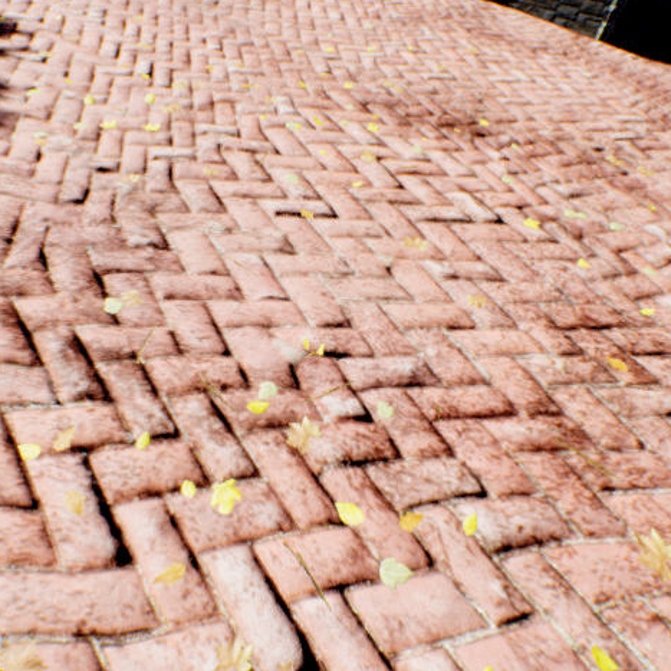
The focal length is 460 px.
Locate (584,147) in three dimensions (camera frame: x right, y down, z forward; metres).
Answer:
(1.96, -1.50, 3.73)

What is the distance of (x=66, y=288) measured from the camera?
1.98 metres

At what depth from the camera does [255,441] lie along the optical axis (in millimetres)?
1709

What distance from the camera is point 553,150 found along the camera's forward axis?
3.60 meters

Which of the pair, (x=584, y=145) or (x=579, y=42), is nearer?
(x=584, y=145)

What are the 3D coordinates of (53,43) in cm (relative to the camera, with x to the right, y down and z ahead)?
(-244, -252, 371)

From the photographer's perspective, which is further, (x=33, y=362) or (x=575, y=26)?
(x=575, y=26)

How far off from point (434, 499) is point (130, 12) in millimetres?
5346

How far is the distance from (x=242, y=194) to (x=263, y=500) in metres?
1.74

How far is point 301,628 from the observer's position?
4.53 feet

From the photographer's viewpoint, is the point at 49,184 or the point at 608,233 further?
the point at 608,233

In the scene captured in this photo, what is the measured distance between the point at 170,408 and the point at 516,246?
210cm

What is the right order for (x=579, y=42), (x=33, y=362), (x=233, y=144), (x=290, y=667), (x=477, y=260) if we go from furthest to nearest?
1. (x=579, y=42)
2. (x=233, y=144)
3. (x=477, y=260)
4. (x=33, y=362)
5. (x=290, y=667)

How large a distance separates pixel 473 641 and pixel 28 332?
6.40 ft

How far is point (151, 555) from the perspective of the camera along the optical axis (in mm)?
1416

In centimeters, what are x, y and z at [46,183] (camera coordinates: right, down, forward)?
(-162, -86, 244)

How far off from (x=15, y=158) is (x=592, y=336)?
10.9 feet

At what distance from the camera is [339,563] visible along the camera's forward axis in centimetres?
151

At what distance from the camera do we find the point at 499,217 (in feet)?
9.44

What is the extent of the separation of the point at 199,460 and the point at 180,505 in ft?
0.53

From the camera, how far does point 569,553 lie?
168 cm

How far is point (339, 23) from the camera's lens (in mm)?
4784

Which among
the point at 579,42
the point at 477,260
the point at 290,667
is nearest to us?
the point at 290,667
